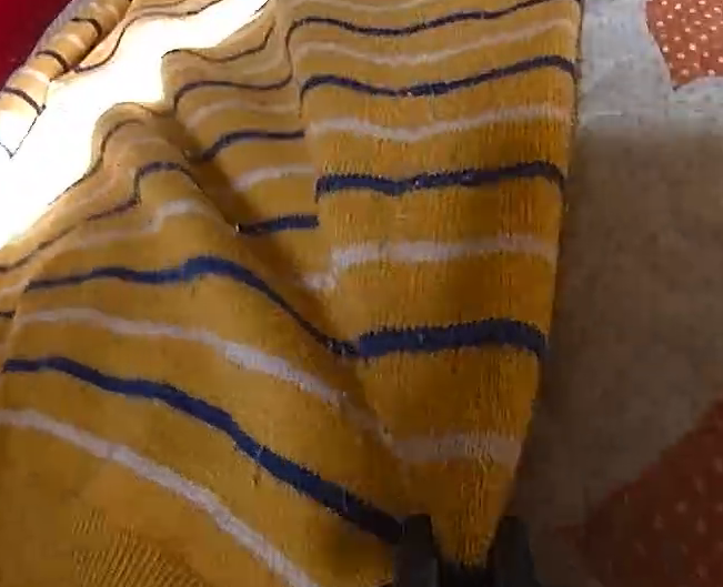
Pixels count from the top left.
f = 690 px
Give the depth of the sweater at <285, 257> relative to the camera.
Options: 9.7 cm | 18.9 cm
18.9 cm

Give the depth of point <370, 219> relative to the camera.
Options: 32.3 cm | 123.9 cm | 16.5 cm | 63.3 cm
16.5 cm

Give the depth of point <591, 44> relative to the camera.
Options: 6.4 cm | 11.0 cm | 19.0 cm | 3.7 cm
19.0 cm

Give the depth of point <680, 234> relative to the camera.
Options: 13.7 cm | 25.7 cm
13.7 cm

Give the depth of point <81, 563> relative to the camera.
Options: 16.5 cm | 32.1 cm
16.5 cm

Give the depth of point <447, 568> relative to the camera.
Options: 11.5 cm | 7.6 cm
11.5 cm

